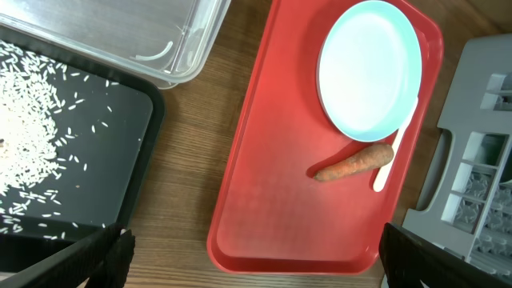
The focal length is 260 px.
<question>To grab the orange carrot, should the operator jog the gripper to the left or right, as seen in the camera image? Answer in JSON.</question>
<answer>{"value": "right"}</answer>
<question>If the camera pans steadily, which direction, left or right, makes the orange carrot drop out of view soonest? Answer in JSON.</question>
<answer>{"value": "left"}</answer>
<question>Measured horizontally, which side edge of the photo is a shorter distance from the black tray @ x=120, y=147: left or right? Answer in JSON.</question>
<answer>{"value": "left"}</answer>
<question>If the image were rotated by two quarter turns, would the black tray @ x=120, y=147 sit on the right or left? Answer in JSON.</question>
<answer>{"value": "right"}</answer>
